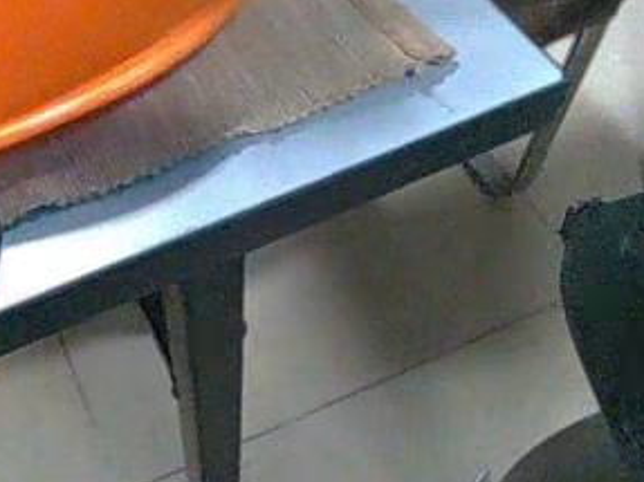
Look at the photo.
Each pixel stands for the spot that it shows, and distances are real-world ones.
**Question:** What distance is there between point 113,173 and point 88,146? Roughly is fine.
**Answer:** Approx. 1 cm.

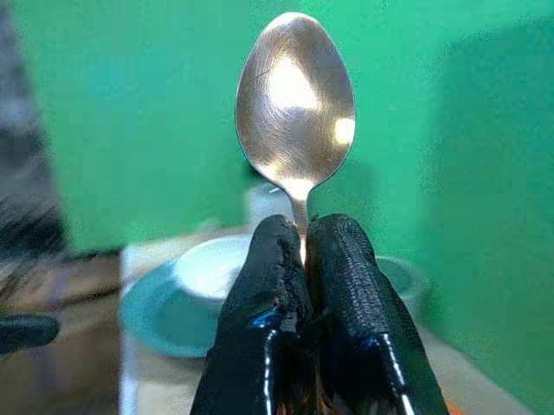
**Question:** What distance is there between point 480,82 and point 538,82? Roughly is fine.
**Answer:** Approx. 4 cm.

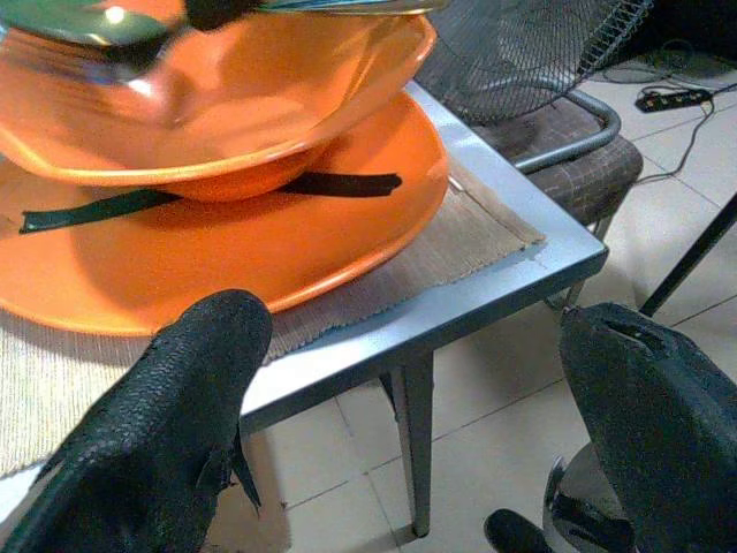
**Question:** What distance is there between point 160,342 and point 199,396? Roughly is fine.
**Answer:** Approx. 1 cm.

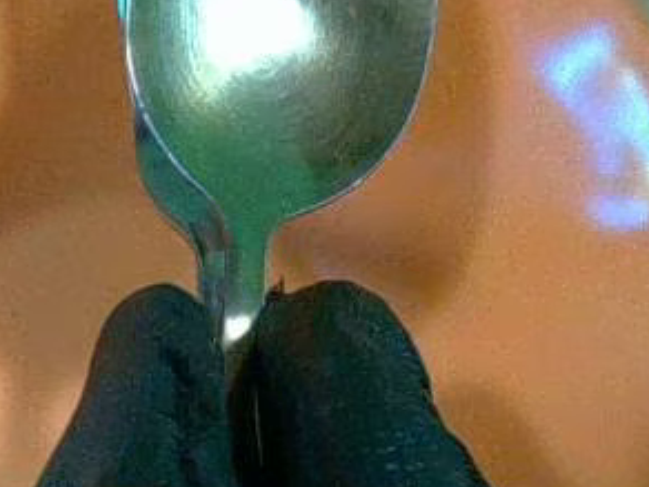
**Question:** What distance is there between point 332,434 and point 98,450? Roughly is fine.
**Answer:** Approx. 2 cm.

